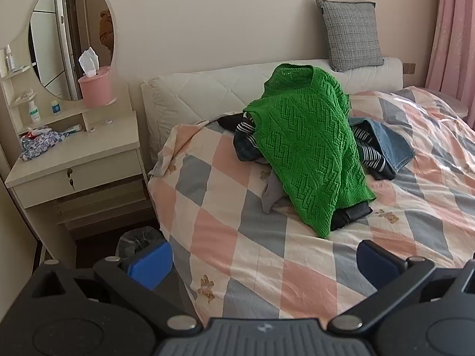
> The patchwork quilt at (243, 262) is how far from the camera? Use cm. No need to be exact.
66 centimetres
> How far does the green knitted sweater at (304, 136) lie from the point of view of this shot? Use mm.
743 millimetres
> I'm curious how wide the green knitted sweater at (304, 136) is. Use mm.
243 millimetres
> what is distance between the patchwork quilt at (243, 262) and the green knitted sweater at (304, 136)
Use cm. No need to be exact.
36 centimetres
